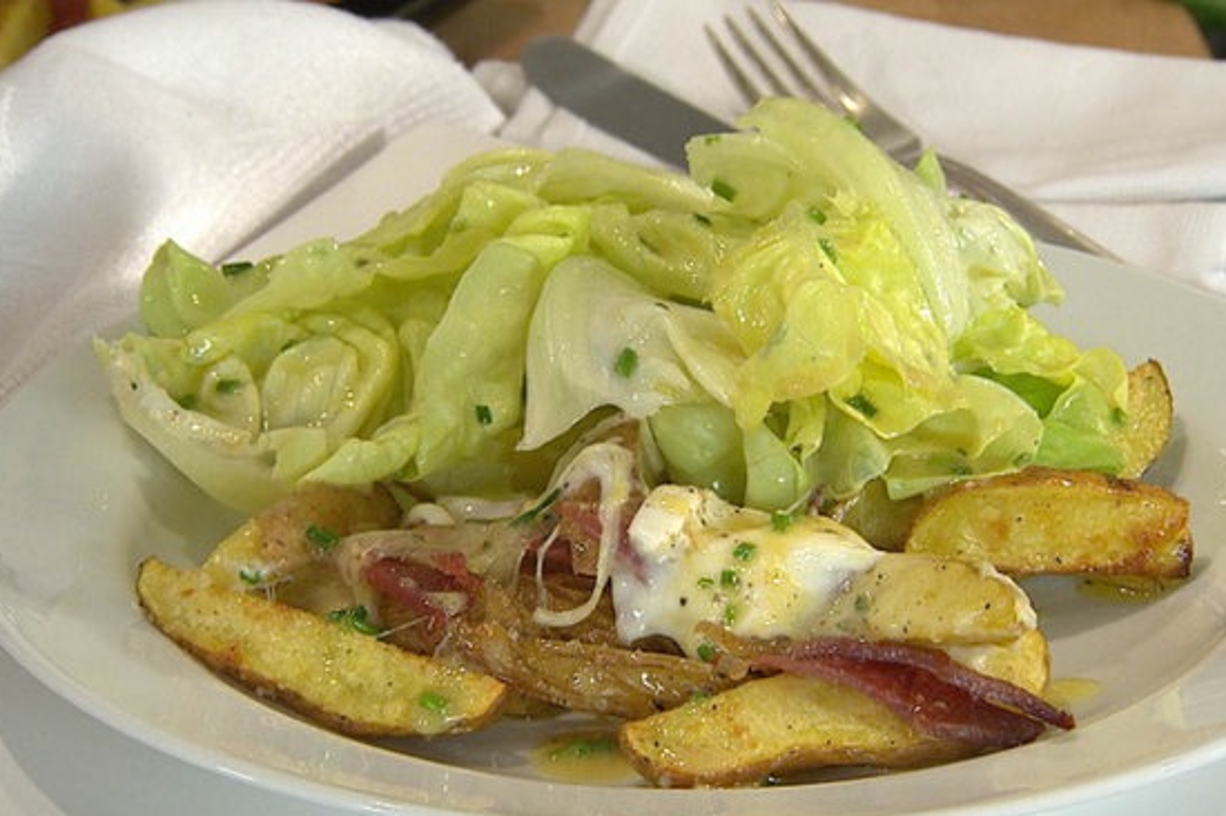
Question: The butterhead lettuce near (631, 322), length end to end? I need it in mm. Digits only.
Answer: 182

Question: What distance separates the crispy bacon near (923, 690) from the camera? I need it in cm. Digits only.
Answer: 42.2

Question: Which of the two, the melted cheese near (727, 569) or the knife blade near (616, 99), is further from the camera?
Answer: knife blade

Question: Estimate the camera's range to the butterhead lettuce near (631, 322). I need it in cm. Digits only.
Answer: 47.5

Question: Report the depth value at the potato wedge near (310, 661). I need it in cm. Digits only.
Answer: 43.3

